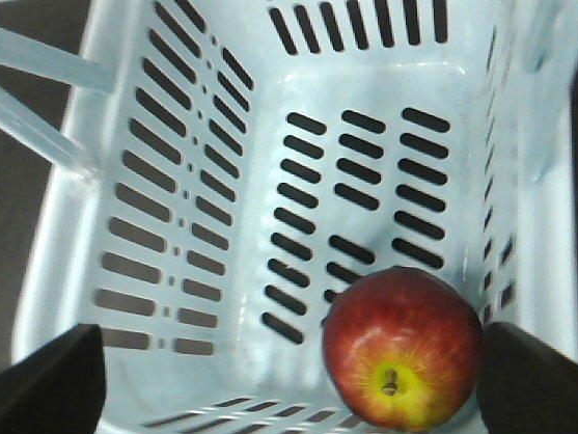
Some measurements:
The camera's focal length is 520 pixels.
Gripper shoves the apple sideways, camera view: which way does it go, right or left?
right
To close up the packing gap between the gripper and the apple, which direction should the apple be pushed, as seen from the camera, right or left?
left
